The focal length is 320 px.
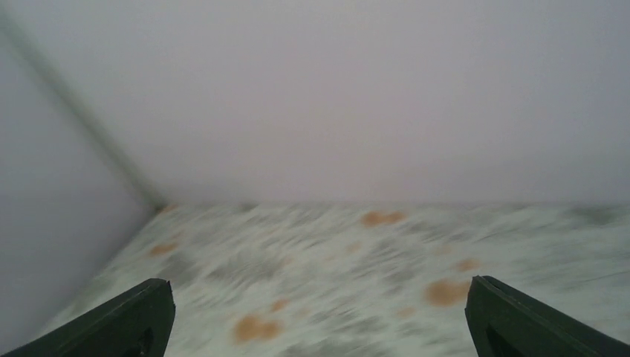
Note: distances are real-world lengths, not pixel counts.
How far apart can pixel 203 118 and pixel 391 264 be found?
1.397 ft

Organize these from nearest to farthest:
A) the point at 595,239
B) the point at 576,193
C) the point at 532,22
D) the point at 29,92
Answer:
the point at 532,22, the point at 595,239, the point at 576,193, the point at 29,92

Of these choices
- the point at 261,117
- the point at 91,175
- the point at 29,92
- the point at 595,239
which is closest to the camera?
the point at 595,239

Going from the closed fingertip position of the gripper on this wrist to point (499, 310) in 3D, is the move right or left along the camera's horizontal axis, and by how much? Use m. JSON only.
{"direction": "right", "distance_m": 0.044}

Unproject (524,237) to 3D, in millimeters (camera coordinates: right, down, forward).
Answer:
(277, 75, 421)

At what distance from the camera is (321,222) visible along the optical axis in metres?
0.588

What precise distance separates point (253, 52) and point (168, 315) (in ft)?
1.442

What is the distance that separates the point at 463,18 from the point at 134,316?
394 millimetres

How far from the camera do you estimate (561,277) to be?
366 mm

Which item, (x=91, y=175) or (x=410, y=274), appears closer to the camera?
(x=410, y=274)

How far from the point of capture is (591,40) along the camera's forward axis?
0.315 meters

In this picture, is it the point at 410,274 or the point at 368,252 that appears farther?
the point at 368,252

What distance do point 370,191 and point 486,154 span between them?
0.198 meters

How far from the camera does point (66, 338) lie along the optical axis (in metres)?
0.061

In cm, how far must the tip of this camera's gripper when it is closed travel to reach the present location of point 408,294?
36.1

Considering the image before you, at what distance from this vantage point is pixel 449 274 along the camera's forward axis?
418 mm

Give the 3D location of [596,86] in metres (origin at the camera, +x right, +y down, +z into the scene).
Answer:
(0.301, -0.102, 0.339)

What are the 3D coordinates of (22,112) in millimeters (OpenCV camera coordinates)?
(-603, -141, 649)

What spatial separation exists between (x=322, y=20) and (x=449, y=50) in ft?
0.516

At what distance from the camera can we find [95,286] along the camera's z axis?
0.678 m

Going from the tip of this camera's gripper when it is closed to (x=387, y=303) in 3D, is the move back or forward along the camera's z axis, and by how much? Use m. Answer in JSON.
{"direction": "forward", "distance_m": 0.321}

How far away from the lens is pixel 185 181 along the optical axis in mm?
777

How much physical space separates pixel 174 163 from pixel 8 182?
1.008 feet

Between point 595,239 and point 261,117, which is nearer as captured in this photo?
point 595,239

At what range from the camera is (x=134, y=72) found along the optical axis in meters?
0.589

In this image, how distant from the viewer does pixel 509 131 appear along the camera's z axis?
40.5cm

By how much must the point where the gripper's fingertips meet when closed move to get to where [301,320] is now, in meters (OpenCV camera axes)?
(-0.022, 0.158, 0.346)
